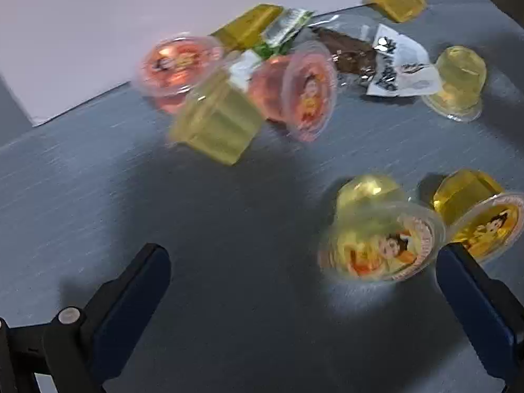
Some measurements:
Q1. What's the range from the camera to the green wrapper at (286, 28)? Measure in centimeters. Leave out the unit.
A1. 16.6

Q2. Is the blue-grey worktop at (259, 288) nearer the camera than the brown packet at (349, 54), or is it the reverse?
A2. blue-grey worktop

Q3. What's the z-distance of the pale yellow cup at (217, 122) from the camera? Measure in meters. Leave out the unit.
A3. 0.132

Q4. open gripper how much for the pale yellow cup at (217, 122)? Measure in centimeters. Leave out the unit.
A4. 3.5

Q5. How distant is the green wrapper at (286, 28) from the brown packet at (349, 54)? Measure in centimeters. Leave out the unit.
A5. 4.0

